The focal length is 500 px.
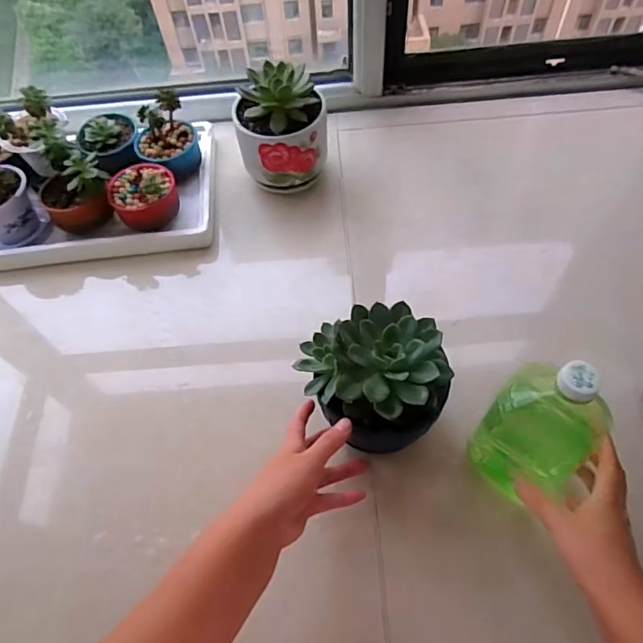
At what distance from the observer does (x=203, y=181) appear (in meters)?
0.793

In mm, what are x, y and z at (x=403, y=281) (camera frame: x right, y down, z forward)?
(116, -57, 710)

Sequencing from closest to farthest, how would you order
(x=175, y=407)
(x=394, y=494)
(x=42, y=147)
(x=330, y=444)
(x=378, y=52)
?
(x=330, y=444)
(x=394, y=494)
(x=175, y=407)
(x=42, y=147)
(x=378, y=52)

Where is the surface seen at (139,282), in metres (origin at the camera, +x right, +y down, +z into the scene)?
(-0.317, -0.068, 0.874)

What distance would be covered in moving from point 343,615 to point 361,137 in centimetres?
80.4

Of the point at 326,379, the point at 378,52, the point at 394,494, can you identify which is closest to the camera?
the point at 326,379

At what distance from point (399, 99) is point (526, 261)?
0.402 metres

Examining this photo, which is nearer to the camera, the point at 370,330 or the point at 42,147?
the point at 370,330

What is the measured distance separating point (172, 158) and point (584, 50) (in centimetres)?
82.6

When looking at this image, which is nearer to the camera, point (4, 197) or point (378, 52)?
point (4, 197)

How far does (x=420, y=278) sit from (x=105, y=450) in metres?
0.459

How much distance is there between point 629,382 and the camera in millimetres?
623

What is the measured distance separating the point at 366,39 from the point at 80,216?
1.721 ft

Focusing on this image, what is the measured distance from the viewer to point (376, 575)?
511 mm

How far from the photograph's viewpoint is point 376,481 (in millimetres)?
565

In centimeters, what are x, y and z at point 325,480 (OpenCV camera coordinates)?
(0.4, 16.9, 53.2)

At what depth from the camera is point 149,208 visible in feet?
2.370

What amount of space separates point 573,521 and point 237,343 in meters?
0.441

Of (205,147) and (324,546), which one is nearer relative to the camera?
(324,546)

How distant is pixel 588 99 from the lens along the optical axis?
985 millimetres

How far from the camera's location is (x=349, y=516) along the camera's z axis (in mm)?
543

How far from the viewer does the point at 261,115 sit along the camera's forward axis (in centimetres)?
69.9

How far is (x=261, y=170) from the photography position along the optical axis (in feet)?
2.498
